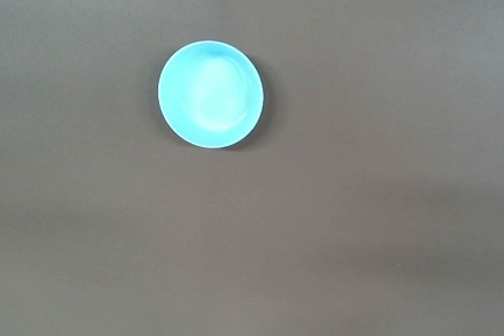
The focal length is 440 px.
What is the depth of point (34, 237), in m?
0.59
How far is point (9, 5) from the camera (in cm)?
50.1
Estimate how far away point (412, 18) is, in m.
0.51
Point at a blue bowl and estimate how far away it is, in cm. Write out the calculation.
Pixel: (210, 82)
Edge pixels: (211, 41), (211, 147)
Apparent size = 147 - 41 = 106 px
Physical size ~ 12.2 cm
Depth = focal length * physical size / apparent size = 440 * 12.2 / 106 = 50.6 cm
